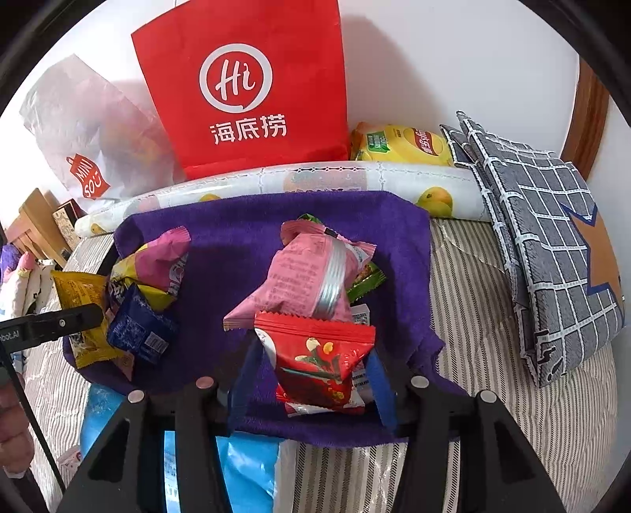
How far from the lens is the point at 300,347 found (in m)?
0.102

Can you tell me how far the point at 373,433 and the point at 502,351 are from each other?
0.139 metres

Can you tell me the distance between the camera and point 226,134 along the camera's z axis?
0.240 metres

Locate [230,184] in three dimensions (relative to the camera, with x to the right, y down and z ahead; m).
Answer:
(-0.088, -0.098, 0.241)

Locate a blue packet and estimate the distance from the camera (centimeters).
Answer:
[245,462], 8.7 centimeters

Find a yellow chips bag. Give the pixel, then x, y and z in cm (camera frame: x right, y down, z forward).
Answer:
(402, 146), at (11.6, -16.4, 26.5)

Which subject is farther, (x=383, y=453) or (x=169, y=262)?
(x=169, y=262)

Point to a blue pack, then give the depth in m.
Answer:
(138, 332), 0.150 m

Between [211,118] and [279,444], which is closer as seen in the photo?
[279,444]

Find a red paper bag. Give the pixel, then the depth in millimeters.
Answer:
(245, 87), 189 millimeters

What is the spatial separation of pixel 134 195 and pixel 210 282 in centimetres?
21.8

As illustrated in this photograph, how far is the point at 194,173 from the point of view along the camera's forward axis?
0.288m

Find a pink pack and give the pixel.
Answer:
(308, 280)

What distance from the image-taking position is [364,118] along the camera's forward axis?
1.006 feet

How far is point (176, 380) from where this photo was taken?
16.5 centimetres

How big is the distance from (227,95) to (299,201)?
147 millimetres

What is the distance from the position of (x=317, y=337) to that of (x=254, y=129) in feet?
0.786

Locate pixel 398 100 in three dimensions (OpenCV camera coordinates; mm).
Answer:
(129, -259, 274)

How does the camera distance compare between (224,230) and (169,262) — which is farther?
(224,230)

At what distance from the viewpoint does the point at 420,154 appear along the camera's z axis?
0.859ft

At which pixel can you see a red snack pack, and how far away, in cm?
(320,355), 10.2 cm

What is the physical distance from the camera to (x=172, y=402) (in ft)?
0.218

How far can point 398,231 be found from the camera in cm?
19.6
